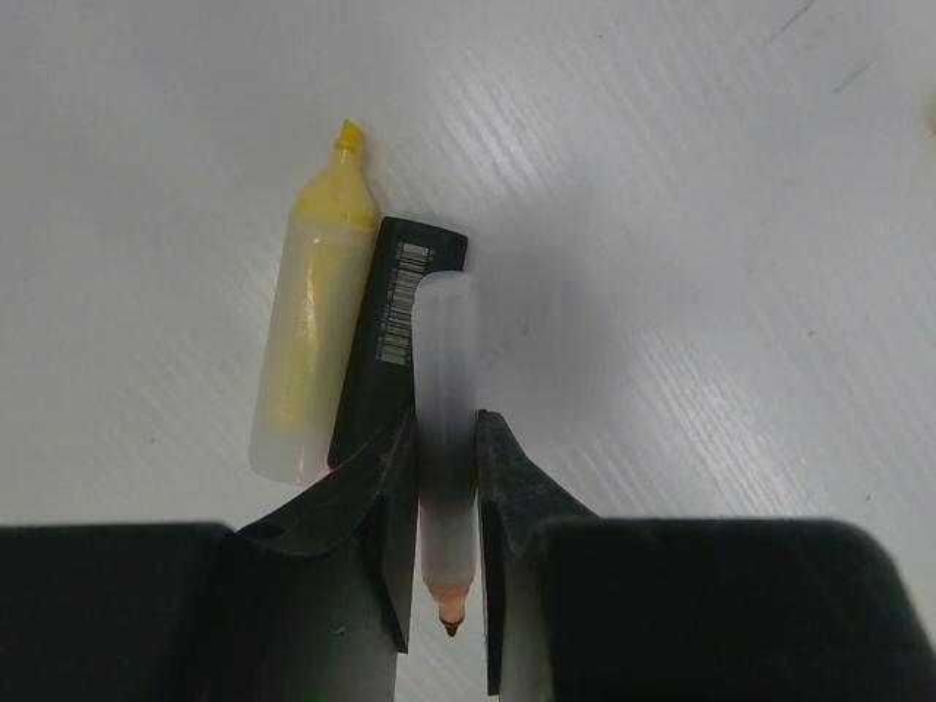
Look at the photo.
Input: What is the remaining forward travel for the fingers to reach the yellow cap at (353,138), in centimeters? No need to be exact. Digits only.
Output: 6
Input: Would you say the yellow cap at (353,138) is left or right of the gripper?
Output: left
